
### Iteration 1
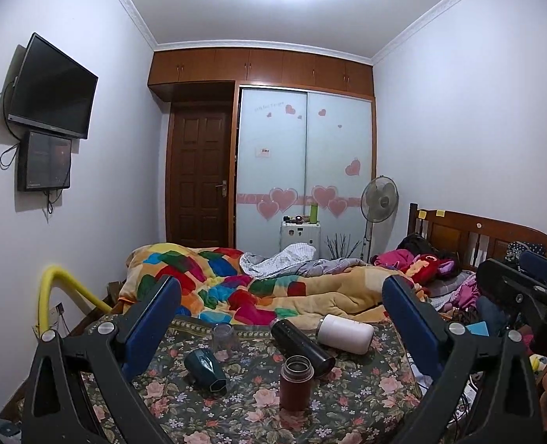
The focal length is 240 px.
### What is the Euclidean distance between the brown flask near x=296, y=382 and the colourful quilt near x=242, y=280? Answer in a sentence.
I'd say 765 millimetres.

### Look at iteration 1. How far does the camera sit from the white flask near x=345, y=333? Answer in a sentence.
It's 512 millimetres away.


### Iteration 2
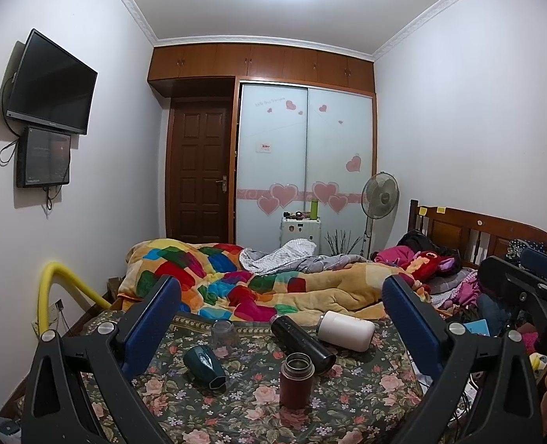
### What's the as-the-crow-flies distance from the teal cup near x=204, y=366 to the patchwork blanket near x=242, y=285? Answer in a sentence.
My estimate is 575 millimetres.

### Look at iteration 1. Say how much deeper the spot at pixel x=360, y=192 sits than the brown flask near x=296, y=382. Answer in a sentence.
Depth difference is 2107 millimetres.

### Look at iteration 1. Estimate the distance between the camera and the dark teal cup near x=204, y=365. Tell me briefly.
Close to 412 millimetres.

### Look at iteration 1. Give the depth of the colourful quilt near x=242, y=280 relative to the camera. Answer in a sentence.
It's about 1078 millimetres away.

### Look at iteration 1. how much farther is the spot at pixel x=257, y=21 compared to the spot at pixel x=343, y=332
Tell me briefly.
Around 1110 millimetres deeper.

